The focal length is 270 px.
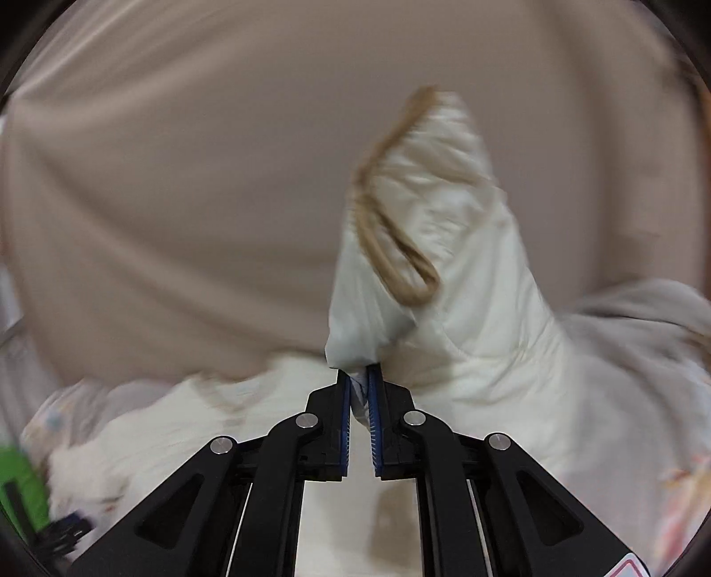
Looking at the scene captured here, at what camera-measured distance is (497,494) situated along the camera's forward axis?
0.150 feet

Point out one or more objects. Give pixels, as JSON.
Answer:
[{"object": "green cushion", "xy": [19, 484]}]

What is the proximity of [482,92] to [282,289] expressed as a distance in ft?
1.062

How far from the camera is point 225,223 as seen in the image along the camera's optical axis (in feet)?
0.899

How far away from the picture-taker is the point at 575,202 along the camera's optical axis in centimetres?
25.1

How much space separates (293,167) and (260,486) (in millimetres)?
266

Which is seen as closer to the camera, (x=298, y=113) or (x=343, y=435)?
(x=343, y=435)

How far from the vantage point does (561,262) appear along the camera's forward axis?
0.989ft

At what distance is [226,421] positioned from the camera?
39.7 cm

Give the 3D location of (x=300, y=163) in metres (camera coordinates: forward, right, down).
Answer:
(0.245, -0.055, -0.133)

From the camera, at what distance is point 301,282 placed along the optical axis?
32.2 centimetres

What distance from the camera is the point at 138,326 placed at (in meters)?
0.378

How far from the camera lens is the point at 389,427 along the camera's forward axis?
0.244ft

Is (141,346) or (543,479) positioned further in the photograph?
(141,346)

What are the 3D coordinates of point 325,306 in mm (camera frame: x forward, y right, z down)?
(343, -39, 11)

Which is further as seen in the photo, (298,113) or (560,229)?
(560,229)

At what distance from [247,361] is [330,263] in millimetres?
224

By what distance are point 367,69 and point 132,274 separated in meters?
0.415
